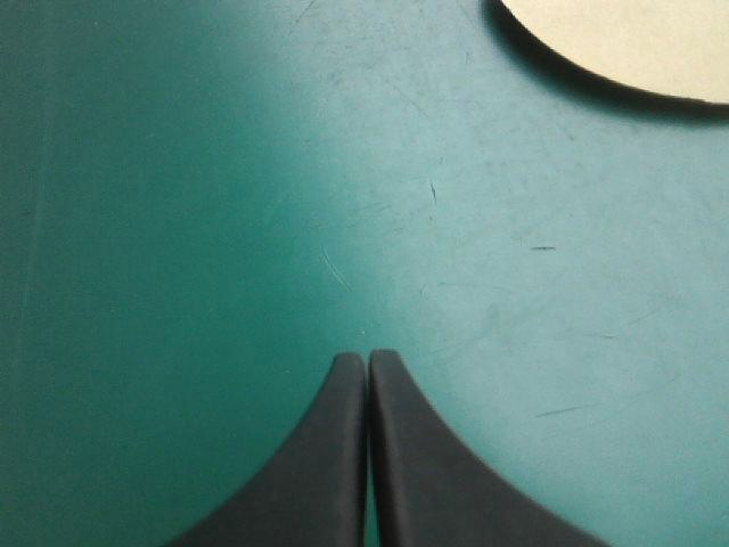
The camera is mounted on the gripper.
In the comparison between point (x=333, y=72) and point (x=674, y=449), the closer to the camera is point (x=674, y=449).
Given point (x=677, y=438) and point (x=554, y=520), the farther one from the lens is point (x=677, y=438).
Seen from the camera, point (x=415, y=225) lies at a depth of 23.9 centimetres.
Seen from the camera, point (x=360, y=204) lies at a depth of 24.6 centimetres.
In this image, the depth of point (x=624, y=333) is roughly 21.2 centimetres.
The vector from point (x=415, y=225) to point (x=624, y=333) has a length of 9.0 centimetres.
